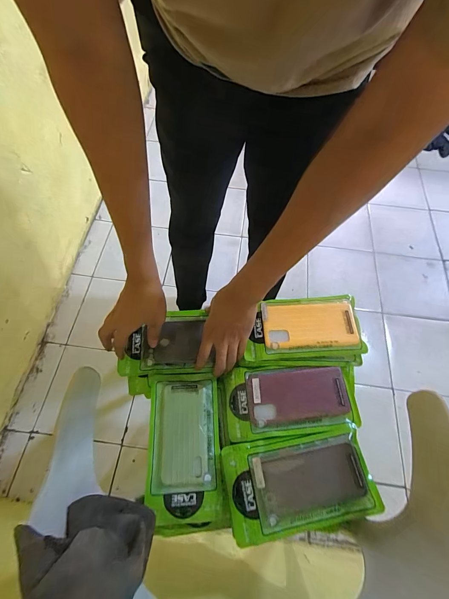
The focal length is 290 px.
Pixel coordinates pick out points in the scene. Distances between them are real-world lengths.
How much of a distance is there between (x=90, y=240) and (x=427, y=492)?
1.339m

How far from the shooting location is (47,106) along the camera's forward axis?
944mm

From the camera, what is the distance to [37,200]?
3.186 ft

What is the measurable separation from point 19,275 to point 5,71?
56.1 centimetres

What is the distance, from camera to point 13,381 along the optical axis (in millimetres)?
936

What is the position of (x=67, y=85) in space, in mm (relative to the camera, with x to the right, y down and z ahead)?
(-154, -210, 282)

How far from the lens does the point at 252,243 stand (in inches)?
28.24

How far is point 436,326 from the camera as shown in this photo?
1.147m

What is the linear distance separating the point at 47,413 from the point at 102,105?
1.003 m

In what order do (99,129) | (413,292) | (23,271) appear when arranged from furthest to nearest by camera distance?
(413,292) → (23,271) → (99,129)

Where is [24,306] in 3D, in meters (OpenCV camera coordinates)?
(-0.666, 0.023, 0.958)

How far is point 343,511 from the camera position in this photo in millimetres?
396

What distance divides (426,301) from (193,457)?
3.820 feet

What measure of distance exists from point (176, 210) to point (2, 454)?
0.930 m

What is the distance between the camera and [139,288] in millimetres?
403

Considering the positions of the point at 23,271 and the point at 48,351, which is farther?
the point at 48,351

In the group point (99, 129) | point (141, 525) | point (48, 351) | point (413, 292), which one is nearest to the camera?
point (99, 129)

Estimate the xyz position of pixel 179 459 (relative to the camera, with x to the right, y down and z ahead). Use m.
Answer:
(-0.070, 0.247, 0.445)

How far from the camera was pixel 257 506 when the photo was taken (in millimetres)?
400

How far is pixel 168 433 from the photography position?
0.461 meters

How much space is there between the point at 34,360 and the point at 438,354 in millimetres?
1497

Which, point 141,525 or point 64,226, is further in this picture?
point 64,226

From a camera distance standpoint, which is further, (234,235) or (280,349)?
(234,235)
